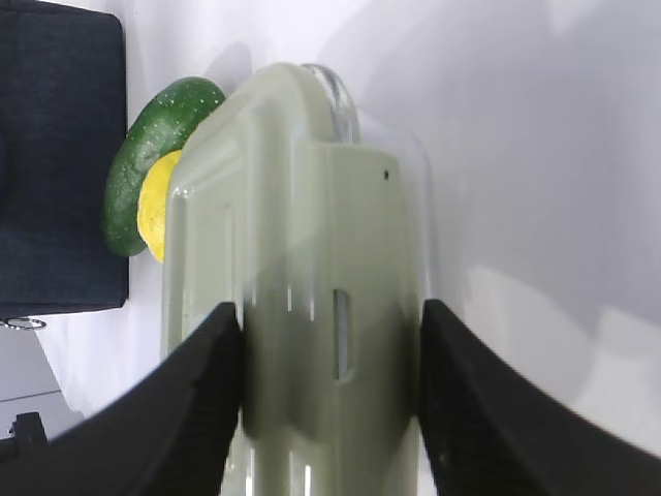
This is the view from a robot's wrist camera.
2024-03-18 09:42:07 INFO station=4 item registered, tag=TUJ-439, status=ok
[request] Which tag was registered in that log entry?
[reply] The registered tag was TUJ-439.
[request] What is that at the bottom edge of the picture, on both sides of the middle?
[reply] The gripper's dark fingers
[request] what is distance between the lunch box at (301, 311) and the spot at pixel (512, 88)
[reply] 0.092 m
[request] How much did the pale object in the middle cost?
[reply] The photo can't tell me that.
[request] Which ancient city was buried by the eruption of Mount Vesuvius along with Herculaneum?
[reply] Pompeii
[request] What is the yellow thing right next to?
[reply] The yellow thing is right next to a dark green, rounded, elongated object.
